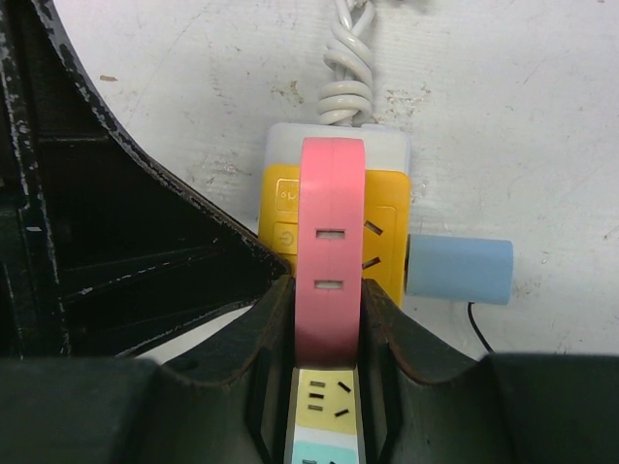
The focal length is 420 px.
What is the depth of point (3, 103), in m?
0.089
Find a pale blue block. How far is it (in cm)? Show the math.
Pixel: (461, 267)
Opposite edges: (458, 300), (462, 238)
Size in pixels = sqrt((462 - 458)^2 + (300 - 238)^2) = 62 px
True size ≈ 2.6 cm
Depth = focal length * true size / size in pixels = 420 * 2.6 / 62 = 17.6 cm
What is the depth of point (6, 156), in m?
0.094
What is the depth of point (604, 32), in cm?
23.8
